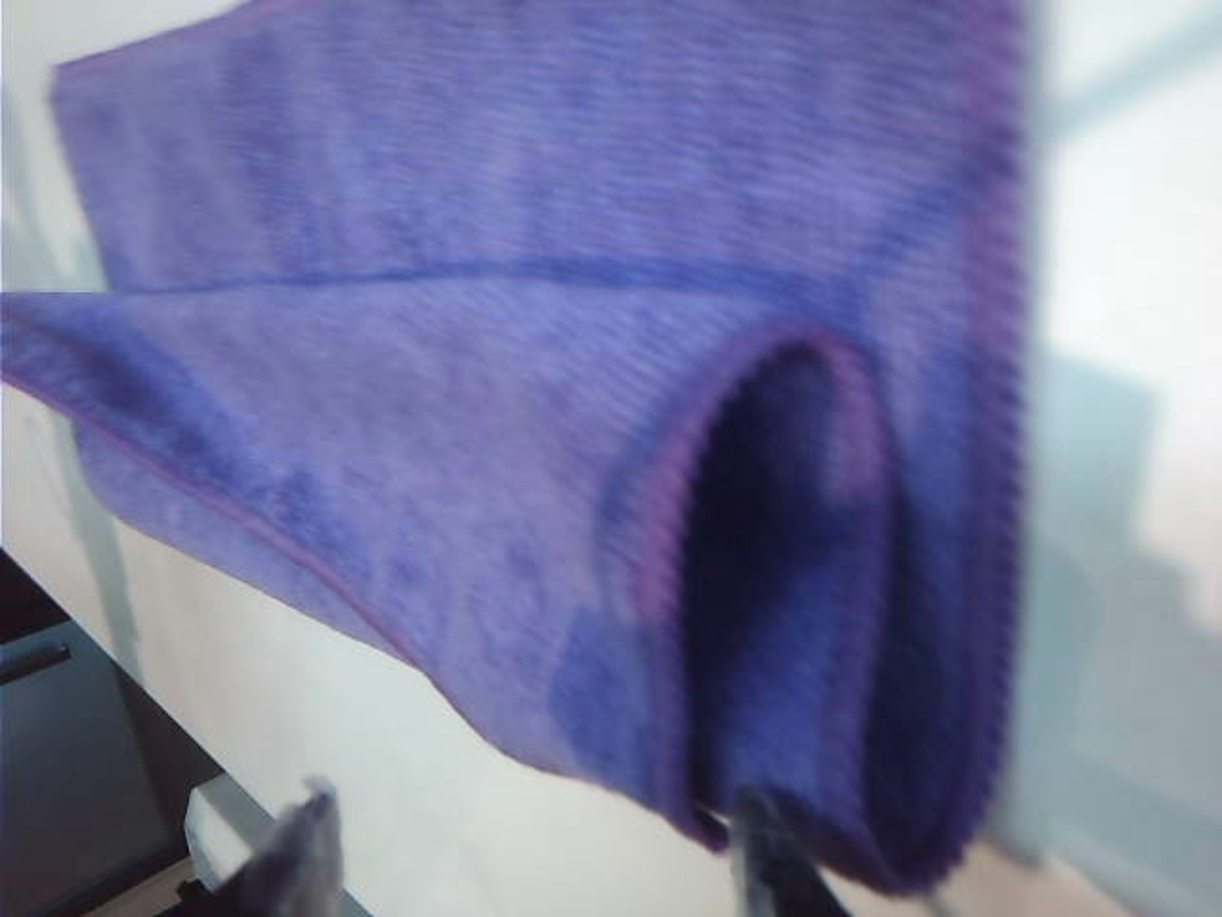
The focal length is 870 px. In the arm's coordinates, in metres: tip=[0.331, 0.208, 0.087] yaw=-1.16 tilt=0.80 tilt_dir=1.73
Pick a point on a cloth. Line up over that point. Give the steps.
Cloth: at (558, 342)
Going straight down, the gripper lands at: (745, 664)
Gap right in the picture: about -0.037 m
Gap up in the picture: about 0.039 m
Picture right, in the arm's axes = (cos(yaw), sin(yaw)) = (cos(-1.16), sin(-1.16)) = (0.399, -0.917)
Picture up, in the arm's axes = (-sin(yaw), cos(yaw)) = (0.917, 0.399)
Move = gap right * picture right + gap up * picture up = -0.037 * (0.399, -0.917) + 0.039 * (0.917, 0.399) = (0.021, 0.049) m
Target = tip + move = (0.331, 0.208) + (0.021, 0.049) = (0.352, 0.257) m
Length of the move = sqrt(0.021^2 + 0.049^2) = 0.053 m
Lined up to begin with (within 0.02 m)? 0.053 >= 0.02, so no
